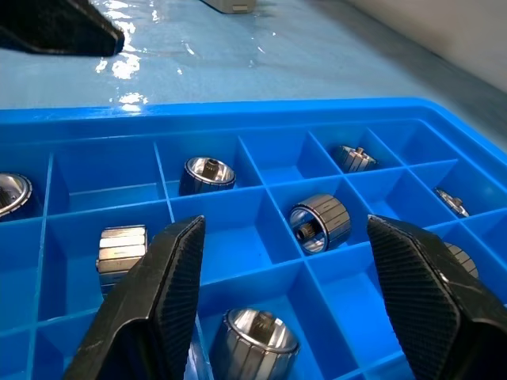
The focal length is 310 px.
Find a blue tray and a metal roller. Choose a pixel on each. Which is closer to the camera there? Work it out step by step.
Blue tray: pixel (131, 180), depth ≈ 19.5 cm
Metal roller: pixel (254, 346), depth ≈ 11.8 cm
Compare the depths: 11.8 < 19.5
Closer: metal roller
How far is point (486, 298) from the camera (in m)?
0.06
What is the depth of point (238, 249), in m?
0.18
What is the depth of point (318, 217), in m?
0.17
